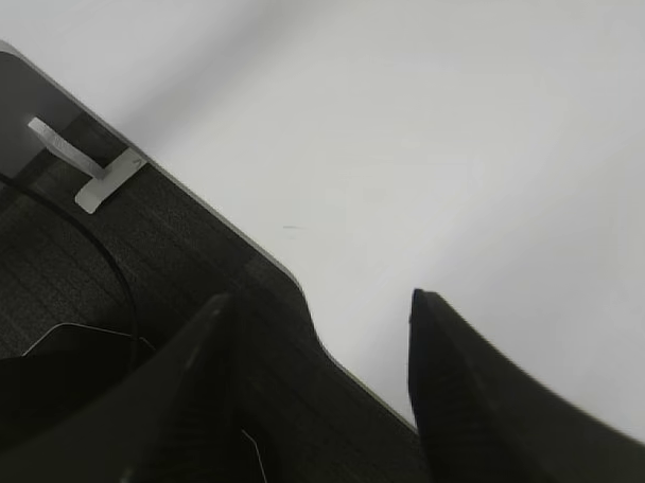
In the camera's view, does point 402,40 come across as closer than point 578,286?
No

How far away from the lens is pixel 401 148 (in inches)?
14.75

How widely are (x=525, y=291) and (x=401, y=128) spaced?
0.472ft

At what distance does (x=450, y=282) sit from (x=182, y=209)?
1.121 m

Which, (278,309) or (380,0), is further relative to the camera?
(278,309)

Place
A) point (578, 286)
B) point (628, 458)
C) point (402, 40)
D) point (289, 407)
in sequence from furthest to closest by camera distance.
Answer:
point (289, 407), point (402, 40), point (578, 286), point (628, 458)

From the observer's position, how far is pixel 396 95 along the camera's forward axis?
0.392 meters

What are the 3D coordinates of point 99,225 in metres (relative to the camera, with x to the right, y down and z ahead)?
(-0.575, -0.043, 1.356)

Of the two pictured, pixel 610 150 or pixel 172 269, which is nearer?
pixel 610 150

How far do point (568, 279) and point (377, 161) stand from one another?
0.485 feet

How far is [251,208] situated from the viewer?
362 millimetres

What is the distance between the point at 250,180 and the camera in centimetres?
37.0

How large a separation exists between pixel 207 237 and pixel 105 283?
10.64 inches

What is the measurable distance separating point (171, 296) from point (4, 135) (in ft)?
2.007

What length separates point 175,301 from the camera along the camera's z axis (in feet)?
4.165

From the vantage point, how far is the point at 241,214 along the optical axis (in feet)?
1.182

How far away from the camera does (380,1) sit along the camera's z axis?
42.9cm

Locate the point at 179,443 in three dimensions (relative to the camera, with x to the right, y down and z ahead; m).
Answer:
(-0.021, 0.029, 0.077)

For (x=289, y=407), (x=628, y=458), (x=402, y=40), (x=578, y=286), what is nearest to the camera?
(x=628, y=458)

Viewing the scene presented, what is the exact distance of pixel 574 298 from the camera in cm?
32.9

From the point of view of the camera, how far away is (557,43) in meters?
0.405

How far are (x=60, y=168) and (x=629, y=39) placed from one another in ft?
4.598

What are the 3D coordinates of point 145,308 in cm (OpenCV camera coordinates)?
(-42.3, 16.1, 126.6)
